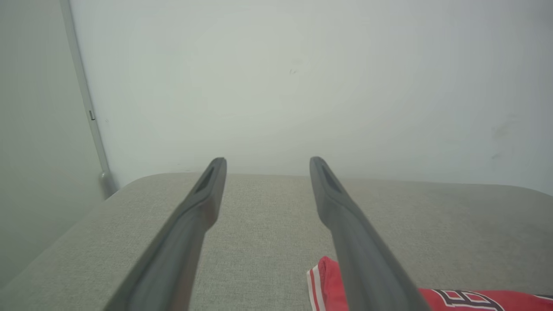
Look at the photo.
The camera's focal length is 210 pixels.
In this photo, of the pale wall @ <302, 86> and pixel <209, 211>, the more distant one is the pale wall @ <302, 86>.
